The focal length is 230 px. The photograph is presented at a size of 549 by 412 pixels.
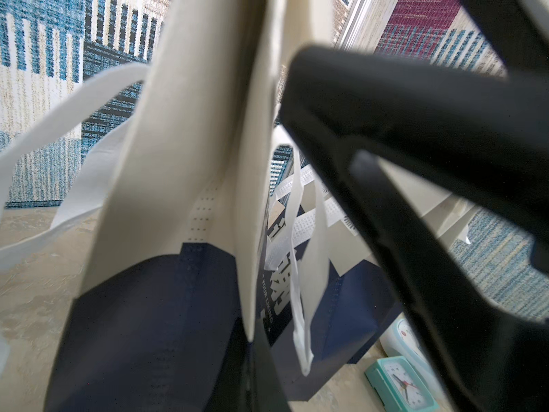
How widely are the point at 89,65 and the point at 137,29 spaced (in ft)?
0.304

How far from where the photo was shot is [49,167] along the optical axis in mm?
350

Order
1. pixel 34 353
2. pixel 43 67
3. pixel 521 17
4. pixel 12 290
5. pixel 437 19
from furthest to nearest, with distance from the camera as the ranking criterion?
pixel 437 19 → pixel 43 67 → pixel 12 290 → pixel 34 353 → pixel 521 17

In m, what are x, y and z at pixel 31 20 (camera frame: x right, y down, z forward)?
(-0.318, -0.227, 0.262)

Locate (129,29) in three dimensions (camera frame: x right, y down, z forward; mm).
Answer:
(-229, -261, 334)

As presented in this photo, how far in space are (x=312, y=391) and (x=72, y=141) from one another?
494 mm

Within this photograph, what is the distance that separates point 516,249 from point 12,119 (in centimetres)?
86.3

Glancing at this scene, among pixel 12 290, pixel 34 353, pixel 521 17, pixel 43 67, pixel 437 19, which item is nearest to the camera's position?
pixel 521 17

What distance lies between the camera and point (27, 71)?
28.2 cm

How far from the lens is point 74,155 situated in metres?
0.367

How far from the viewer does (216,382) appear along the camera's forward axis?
0.064m

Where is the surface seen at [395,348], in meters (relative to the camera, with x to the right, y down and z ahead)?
(0.184, 0.206, 0.383)

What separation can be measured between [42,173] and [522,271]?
0.859 meters

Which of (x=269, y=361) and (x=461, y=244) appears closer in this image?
(x=269, y=361)

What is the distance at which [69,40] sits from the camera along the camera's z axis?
11.62 inches

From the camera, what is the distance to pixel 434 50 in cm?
53.1

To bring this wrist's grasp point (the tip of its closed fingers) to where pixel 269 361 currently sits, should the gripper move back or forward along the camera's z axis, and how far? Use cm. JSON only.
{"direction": "back", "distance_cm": 2.4}

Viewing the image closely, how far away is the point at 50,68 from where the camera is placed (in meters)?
0.296

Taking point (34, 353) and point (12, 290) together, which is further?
point (12, 290)

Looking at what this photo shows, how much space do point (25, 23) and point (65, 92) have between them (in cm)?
8.3

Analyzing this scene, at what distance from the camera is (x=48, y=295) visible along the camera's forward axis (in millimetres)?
247

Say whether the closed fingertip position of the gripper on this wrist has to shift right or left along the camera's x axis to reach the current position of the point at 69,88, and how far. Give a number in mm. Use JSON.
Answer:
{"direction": "left", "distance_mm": 308}

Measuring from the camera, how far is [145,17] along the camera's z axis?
1.114 ft

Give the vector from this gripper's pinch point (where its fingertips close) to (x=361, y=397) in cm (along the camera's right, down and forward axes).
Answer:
(12.0, 18.3, 22.0)

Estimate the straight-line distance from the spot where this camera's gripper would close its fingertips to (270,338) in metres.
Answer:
0.120

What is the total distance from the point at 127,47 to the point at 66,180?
243 mm

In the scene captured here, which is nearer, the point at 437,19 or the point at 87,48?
the point at 87,48
